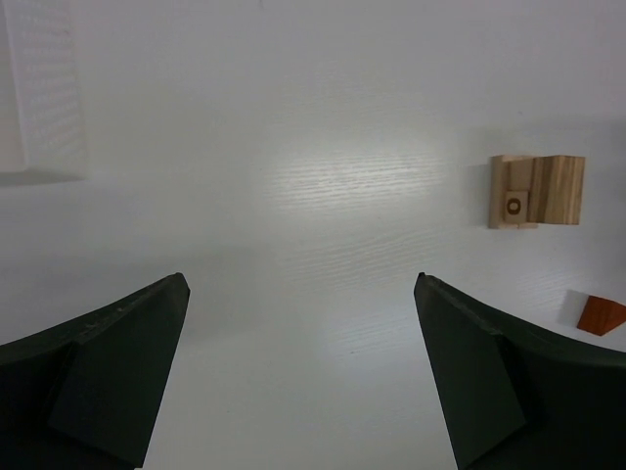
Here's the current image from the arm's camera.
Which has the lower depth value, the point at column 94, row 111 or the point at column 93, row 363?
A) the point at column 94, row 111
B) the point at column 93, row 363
B) the point at column 93, row 363
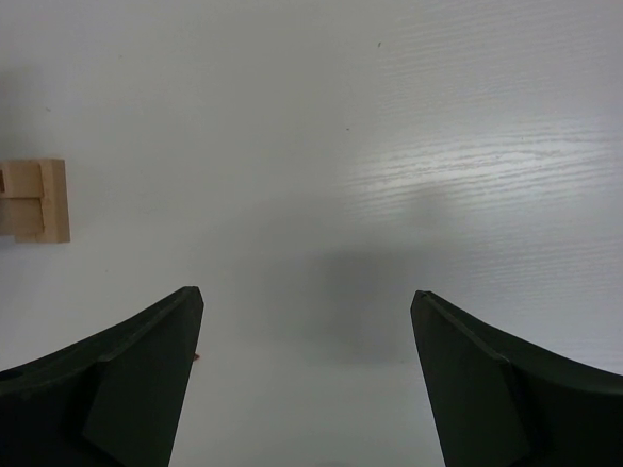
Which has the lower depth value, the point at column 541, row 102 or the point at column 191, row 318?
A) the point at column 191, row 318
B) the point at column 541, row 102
A) the point at column 191, row 318
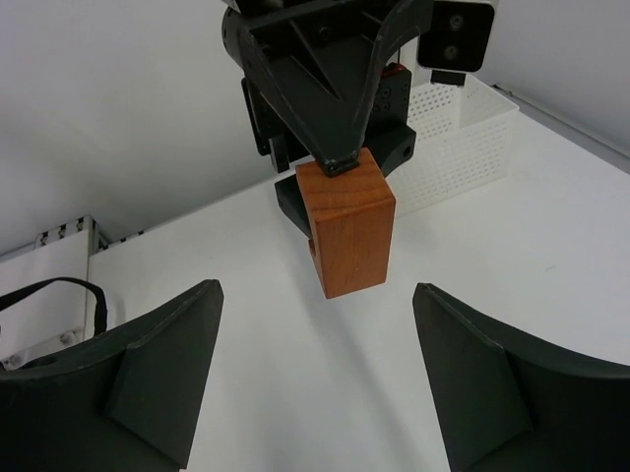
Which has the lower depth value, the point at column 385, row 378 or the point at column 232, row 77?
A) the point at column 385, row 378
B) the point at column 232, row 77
A) the point at column 385, row 378
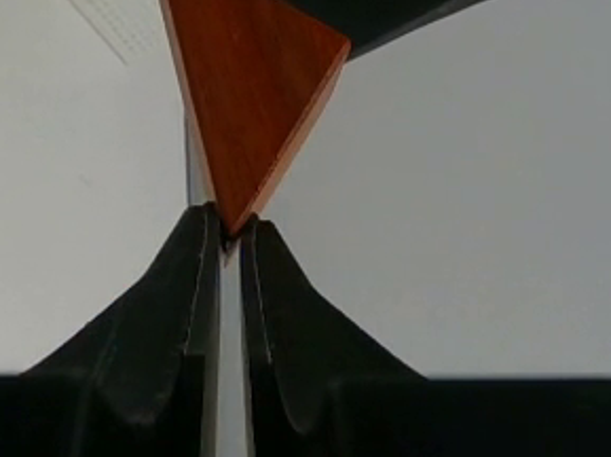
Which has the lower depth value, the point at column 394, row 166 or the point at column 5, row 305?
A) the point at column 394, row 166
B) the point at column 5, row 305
B) the point at column 5, row 305
